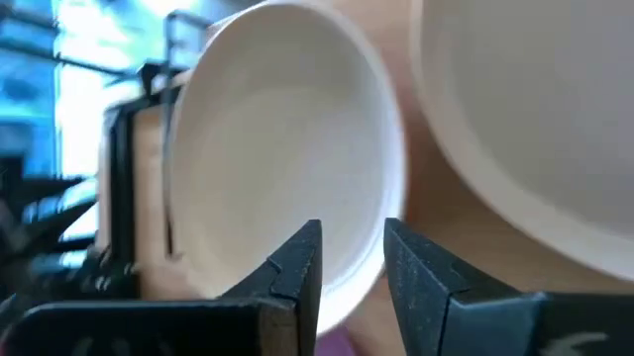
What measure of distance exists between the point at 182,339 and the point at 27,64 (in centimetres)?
365.1

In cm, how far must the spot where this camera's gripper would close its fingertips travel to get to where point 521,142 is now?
10.0

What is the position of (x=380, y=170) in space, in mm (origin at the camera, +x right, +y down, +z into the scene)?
(34, -4, 189)

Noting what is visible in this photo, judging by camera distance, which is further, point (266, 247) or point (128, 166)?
point (128, 166)

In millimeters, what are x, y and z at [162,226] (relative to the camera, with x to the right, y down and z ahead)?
(-300, 92, 597)

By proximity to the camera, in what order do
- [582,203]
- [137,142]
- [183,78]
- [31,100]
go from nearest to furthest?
[582,203] → [183,78] → [137,142] → [31,100]

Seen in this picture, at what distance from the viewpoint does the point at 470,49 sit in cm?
15.6

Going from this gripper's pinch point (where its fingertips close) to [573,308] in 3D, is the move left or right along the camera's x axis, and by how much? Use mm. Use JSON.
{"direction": "right", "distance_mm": 17}

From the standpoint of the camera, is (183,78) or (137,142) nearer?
(183,78)

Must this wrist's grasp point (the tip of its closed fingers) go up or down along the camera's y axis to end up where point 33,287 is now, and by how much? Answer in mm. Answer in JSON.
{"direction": "down", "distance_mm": 88}

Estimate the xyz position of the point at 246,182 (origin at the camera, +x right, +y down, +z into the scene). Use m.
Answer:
(-0.060, 0.003, 0.251)

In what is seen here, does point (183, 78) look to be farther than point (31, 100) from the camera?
No

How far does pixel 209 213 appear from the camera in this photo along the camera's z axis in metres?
0.25

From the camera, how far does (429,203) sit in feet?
0.67

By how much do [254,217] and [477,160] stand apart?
0.532 ft

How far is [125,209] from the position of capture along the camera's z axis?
65.0 centimetres

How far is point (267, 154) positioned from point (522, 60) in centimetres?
16.7

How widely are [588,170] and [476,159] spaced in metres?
0.05

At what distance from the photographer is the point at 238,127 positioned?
254mm

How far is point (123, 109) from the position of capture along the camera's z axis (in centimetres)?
65.0

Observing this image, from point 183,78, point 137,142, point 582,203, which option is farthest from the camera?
point 137,142

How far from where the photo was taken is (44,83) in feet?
8.75

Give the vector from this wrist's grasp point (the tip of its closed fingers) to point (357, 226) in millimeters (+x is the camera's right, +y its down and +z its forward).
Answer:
(10, 11, 86)

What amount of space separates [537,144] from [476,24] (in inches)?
2.54

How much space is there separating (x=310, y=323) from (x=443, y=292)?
3.0cm

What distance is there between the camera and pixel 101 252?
67.9 centimetres

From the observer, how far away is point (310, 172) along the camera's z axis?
0.22 m
